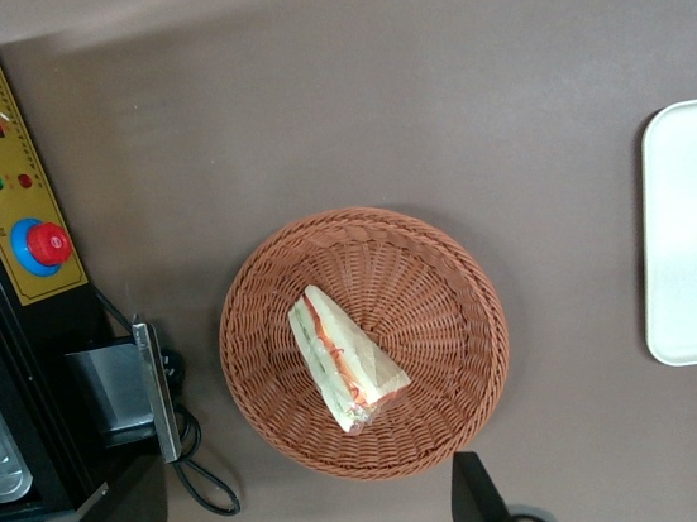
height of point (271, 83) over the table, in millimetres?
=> 0 millimeters
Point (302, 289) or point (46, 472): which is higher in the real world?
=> Point (46, 472)
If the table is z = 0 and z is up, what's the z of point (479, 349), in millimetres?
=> 38 millimeters
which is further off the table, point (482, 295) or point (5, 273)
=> Point (5, 273)
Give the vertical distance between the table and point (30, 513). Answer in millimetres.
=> 156 millimeters
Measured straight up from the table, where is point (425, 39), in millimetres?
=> 0 millimeters
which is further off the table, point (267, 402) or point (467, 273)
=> Point (467, 273)
